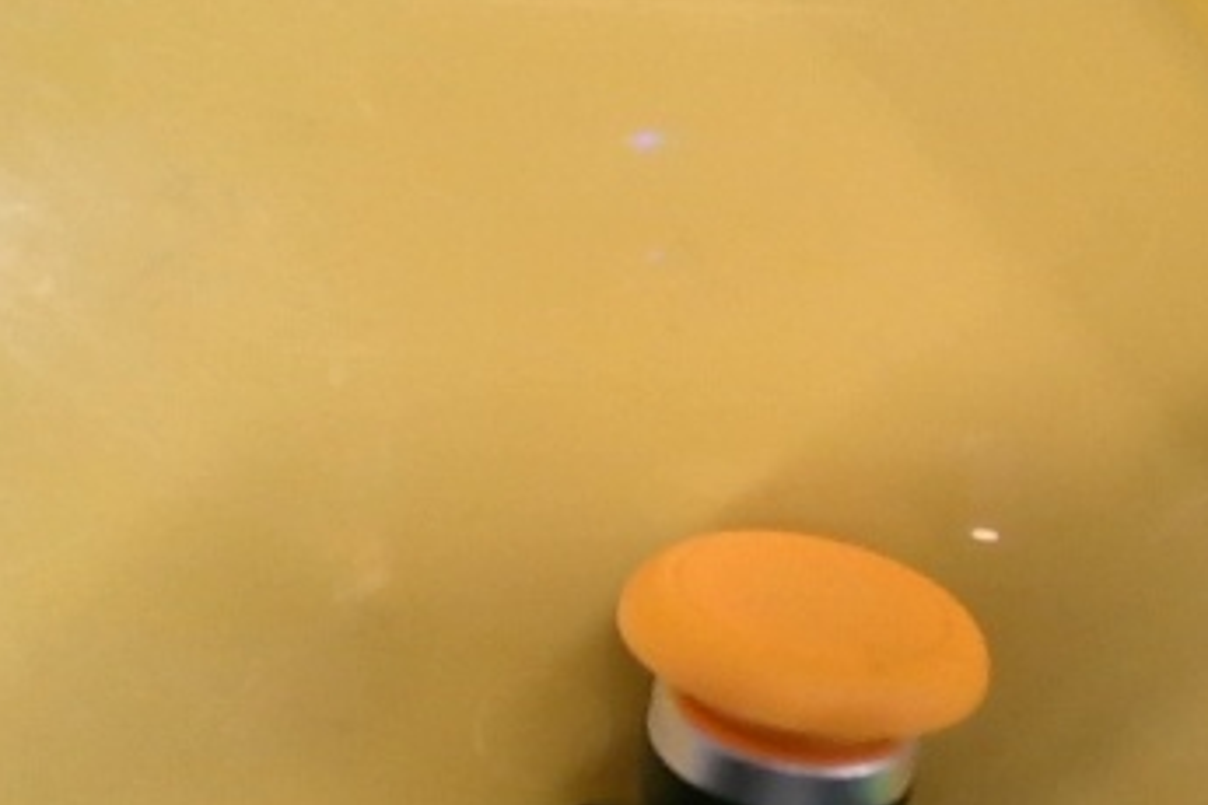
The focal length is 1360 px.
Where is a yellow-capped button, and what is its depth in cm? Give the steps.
Pixel: (803, 635)
Edge pixels: (625, 638), (982, 638)
Size in the image = 982 - 625 = 357 px
Real size ≈ 3.6 cm
Depth = focal length * real size / size in the image = 1360 * 3.6 / 357 = 13.7 cm
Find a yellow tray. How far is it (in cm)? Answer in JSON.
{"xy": [393, 134], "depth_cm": 14.3}
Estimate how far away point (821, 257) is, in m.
0.150
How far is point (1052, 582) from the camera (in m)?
0.163
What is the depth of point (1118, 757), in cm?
17.0
